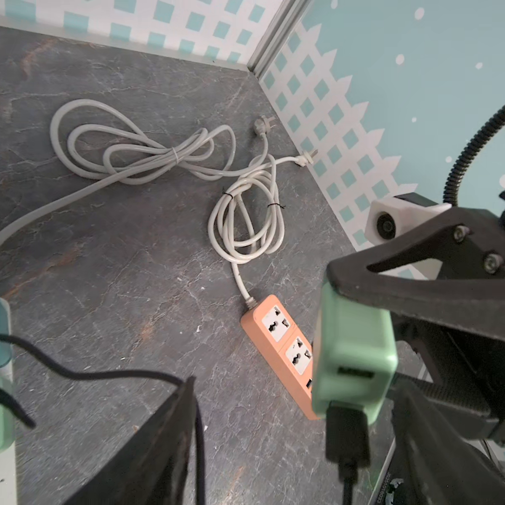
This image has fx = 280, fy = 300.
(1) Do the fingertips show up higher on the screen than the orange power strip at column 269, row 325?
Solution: no
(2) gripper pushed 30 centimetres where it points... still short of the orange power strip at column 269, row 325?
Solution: no
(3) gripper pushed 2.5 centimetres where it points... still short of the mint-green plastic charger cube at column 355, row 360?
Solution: no
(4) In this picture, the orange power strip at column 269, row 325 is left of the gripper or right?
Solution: left
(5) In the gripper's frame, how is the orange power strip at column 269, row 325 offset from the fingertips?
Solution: left 0.030 metres, then down 0.154 metres, then forward 0.211 metres
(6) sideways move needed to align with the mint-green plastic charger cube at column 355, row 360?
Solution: right 0.022 metres
